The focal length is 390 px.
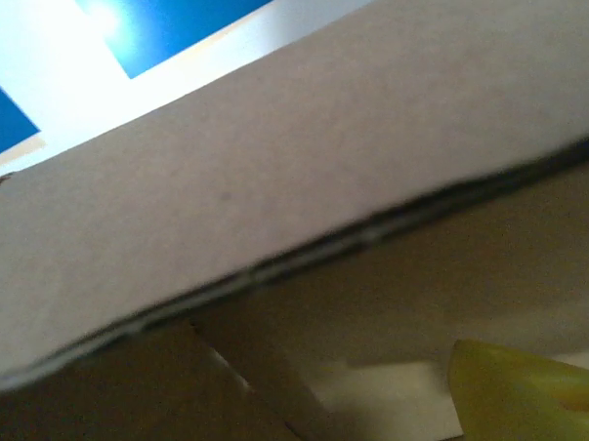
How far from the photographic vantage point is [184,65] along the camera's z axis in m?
0.431

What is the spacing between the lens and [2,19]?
38.4 centimetres

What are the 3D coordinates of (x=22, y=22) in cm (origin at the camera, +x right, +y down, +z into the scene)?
(-27.8, -20.3, 38.8)

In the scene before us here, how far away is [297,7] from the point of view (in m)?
0.416

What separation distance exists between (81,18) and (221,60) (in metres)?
0.147

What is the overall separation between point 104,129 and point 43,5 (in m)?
0.133

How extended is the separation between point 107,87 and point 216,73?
0.123 meters

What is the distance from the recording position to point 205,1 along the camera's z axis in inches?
15.80

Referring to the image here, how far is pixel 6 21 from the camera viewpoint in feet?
1.266

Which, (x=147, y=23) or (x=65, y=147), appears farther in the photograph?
(x=65, y=147)

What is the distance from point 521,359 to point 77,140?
0.504 meters

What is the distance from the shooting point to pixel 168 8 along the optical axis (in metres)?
0.400

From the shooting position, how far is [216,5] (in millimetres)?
404

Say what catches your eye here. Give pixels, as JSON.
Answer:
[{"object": "box", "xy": [274, 161]}]

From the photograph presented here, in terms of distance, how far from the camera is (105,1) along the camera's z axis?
0.389m

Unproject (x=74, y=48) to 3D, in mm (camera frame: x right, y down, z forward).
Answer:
(-236, -185, 406)
